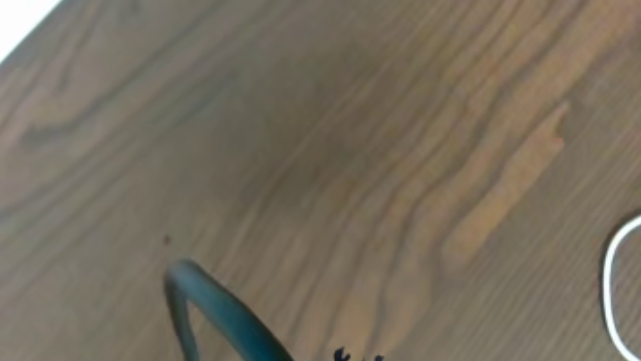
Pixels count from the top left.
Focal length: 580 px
From where this photo was taken, how far away is the point at (478, 107)? In millimeters, please. Digits only. -> 346
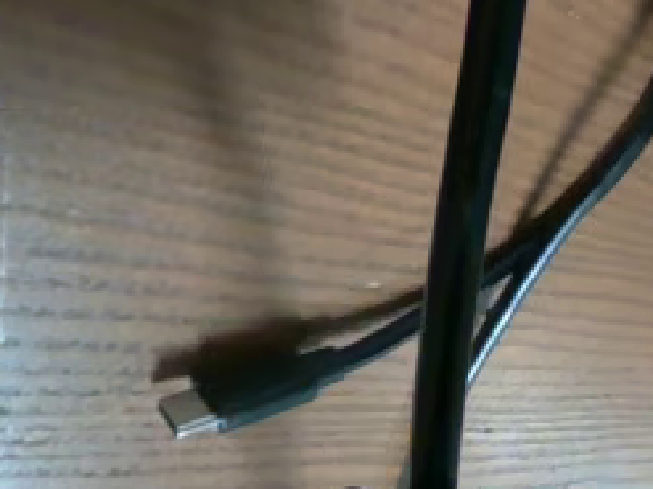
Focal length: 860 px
From where this photo was taken, how far away is the point at (379, 294)? In millimeters, please. Digits only. -> 160
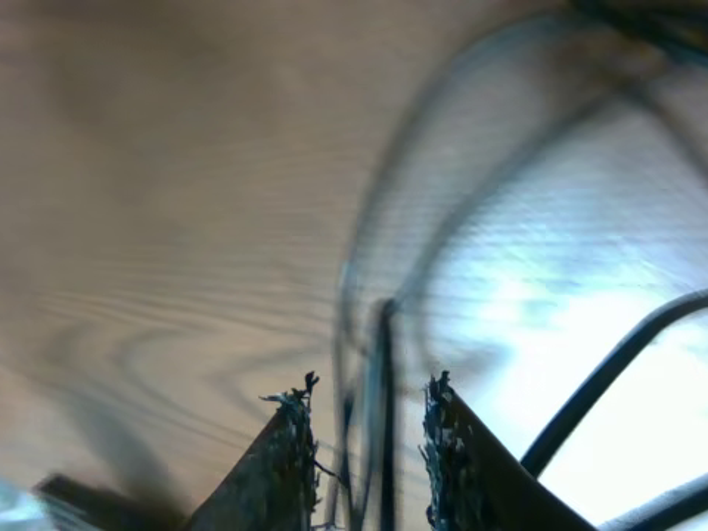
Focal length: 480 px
From where this photo was taken, how far away is the point at (108, 52)? In millimeters, please. Digits only. -> 242
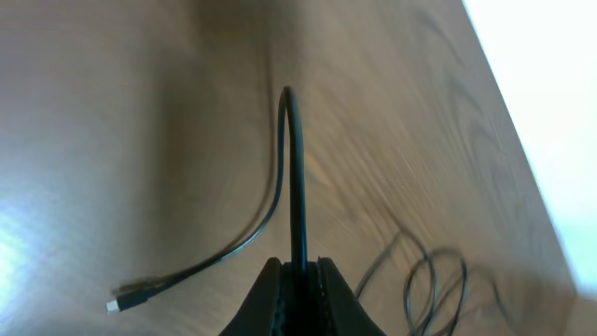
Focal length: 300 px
From where this photo was taken, how far away is the point at (223, 188)? In millimeters, please. Digits only. -> 255
